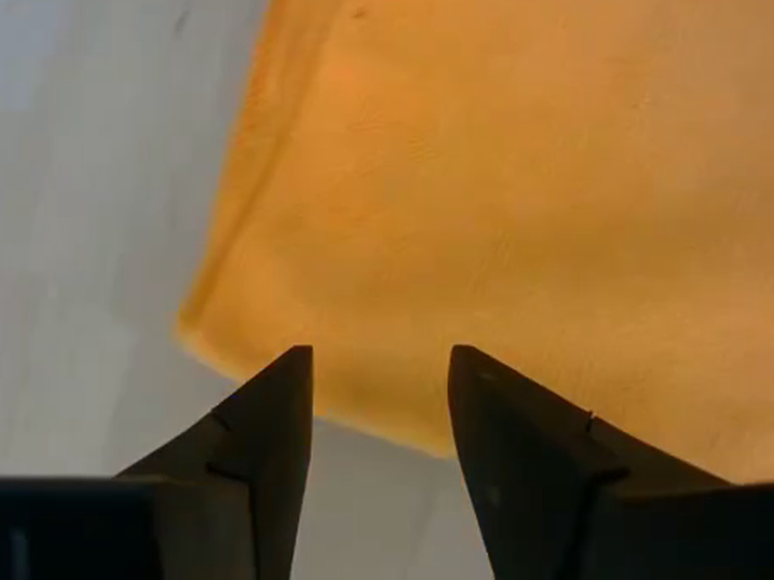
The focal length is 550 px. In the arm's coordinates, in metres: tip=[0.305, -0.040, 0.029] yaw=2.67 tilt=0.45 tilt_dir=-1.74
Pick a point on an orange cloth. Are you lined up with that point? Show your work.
Orange cloth: at (546, 179)
Going straight down, the gripper lands at: (389, 364)
Offset right in the picture ≈ 0.040 m
Offset up in the picture ≈ 0.049 m
Picture right, in the arm's axes = (cos(yaw), sin(yaw)) = (cos(2.67), sin(2.67)) = (-0.891, 0.454)
Picture up, in the arm's axes = (-sin(yaw), cos(yaw)) = (-0.454, -0.891)
Move = offset right * picture right + offset up * picture up = 0.040 * (-0.891, 0.454) + 0.049 * (-0.454, -0.891) = (-0.058, -0.025) m
New position = tip + move = (0.305, -0.040) + (-0.058, -0.025) = (0.247, -0.065) m
Distance to move = sqrt((-0.058)^2 + (-0.025)^2) = 0.063 m
Lined up (within 0.02 m)? 0.063 >= 0.02, so no
